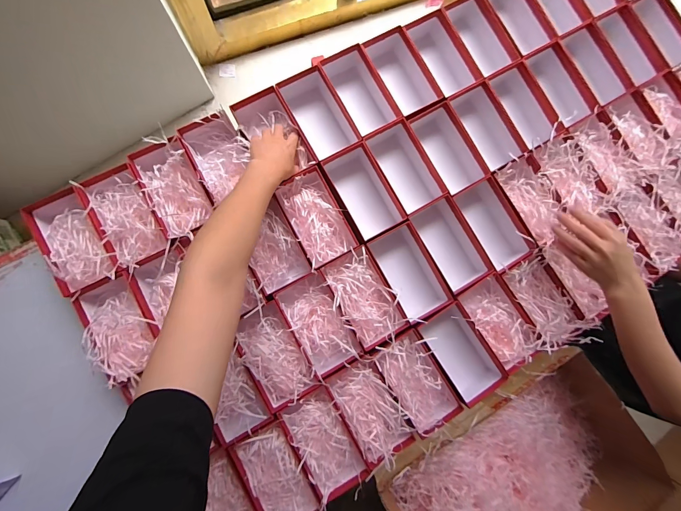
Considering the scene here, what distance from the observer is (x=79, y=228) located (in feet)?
1.570

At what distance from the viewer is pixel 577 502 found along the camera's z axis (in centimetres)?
59.0

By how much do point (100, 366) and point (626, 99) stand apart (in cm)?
105.6

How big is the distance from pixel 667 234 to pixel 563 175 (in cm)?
21.6

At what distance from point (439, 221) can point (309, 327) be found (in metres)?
0.317

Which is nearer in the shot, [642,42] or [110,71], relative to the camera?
[642,42]

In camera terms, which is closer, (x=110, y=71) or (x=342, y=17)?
(x=110, y=71)

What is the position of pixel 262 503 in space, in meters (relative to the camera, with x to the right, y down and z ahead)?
(-0.122, 0.386, 0.462)

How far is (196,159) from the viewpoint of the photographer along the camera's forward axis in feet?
1.735

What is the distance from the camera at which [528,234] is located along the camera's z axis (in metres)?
0.527

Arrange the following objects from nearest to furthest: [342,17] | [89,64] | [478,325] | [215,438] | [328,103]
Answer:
[215,438]
[478,325]
[328,103]
[89,64]
[342,17]

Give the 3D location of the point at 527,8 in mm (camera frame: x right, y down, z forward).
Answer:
(368, -486, 583)

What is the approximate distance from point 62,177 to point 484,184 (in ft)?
5.477

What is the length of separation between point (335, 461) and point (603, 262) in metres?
0.514

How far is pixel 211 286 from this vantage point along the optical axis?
0.900 ft

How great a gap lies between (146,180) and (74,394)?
2.135 ft

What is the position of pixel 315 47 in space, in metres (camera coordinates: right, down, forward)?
(-0.116, -0.955, 1.361)

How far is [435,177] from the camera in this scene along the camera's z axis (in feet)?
1.762

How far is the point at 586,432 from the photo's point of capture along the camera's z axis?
2.162ft

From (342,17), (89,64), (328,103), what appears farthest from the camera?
(342,17)

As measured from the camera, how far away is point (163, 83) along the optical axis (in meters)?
1.325

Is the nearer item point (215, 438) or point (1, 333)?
point (215, 438)

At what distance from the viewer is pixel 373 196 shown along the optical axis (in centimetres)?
58.1
